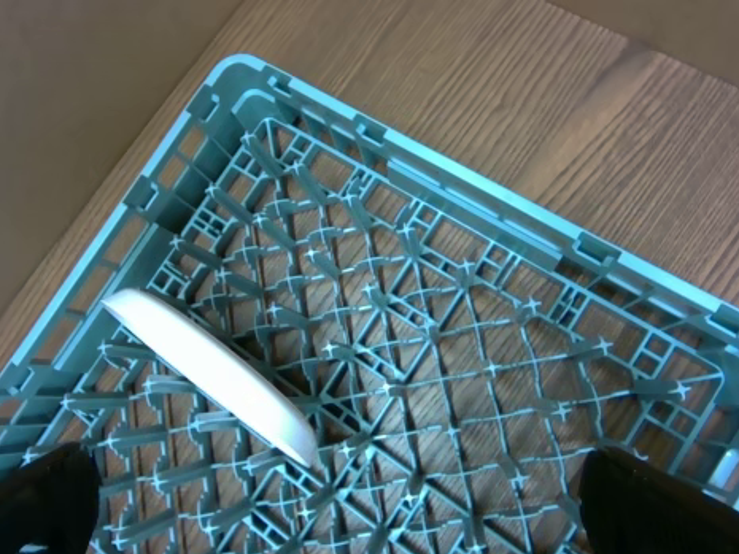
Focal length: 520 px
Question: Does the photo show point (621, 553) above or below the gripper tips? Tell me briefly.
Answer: In the photo, point (621, 553) is below the gripper tips.

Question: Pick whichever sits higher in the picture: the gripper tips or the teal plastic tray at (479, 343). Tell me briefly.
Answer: In the picture, the teal plastic tray at (479, 343) appears higher than the gripper tips.

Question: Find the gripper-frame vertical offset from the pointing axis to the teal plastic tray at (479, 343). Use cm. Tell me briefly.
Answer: Move the gripper 15.7 centimeters down.

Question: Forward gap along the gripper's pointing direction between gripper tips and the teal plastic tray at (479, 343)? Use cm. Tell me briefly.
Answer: Roughly 30.6 centimeters.

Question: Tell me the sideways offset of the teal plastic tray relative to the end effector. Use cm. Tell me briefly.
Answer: For the teal plastic tray: 11.7 centimeters right.

